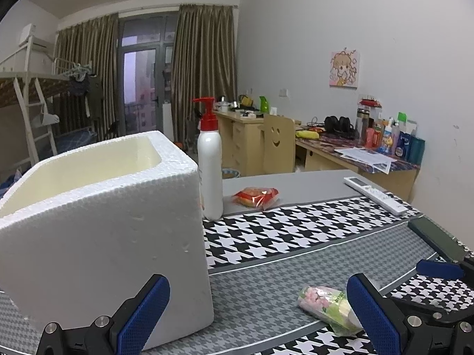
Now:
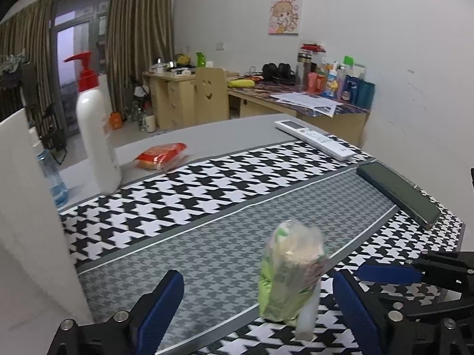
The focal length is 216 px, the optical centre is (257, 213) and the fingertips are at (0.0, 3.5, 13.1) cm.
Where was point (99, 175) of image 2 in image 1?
[212, 203]
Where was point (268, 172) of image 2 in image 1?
[343, 221]
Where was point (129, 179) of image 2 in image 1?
[230, 211]
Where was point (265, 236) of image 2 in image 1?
[345, 267]
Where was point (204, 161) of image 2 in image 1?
[293, 206]
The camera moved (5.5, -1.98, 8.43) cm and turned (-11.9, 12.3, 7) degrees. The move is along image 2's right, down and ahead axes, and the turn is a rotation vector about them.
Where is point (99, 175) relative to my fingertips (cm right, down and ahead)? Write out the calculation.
In image 1: (212, 203)
Lens distortion: too large to triangulate
Estimated depth ≈ 22.1 cm
Right of the camera ≈ -20.6 cm
Down from the camera ≈ -4.9 cm
Offset = (right, down, depth) − fingertips = (-20.6, -4.9, 22.1) − (0.0, 3.5, 13.1) = (-20.6, -8.4, 9.0) cm
If I closed now, would that point be between the fingertips? no
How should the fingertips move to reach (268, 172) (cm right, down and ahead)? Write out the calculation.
In image 1: (343, 221)
Lens distortion: too large to triangulate
Estimated depth ≈ 31.2 cm
Right of the camera = (x − centre x) × depth ÷ focal length = (268 − 257) × 31.2 ÷ 216 = 1.6 cm
Down from the camera = (y − centre y) × depth ÷ focal length = (172 − 213) × 31.2 ÷ 216 = -5.9 cm
Offset = (right, down, depth) − fingertips = (1.6, -5.9, 31.2) − (0.0, 3.5, 13.1) = (1.6, -9.4, 18.1) cm
If I closed now, would that point be between the fingertips? no
